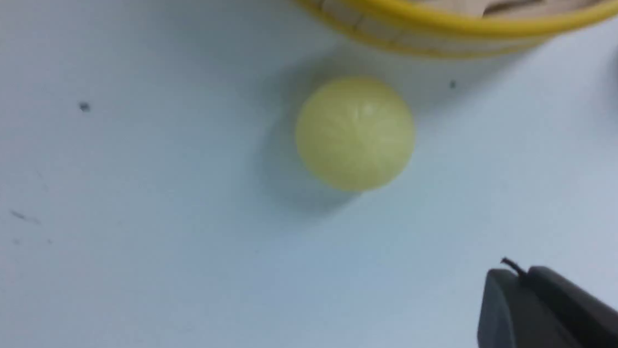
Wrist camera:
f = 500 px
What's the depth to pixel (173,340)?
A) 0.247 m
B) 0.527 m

A)

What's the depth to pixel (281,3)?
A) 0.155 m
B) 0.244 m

B)

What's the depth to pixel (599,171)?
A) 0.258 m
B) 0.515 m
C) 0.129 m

A)

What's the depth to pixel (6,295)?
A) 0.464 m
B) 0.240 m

B)

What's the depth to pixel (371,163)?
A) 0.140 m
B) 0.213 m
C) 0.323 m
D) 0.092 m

B)

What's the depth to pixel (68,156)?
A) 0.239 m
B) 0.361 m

A)

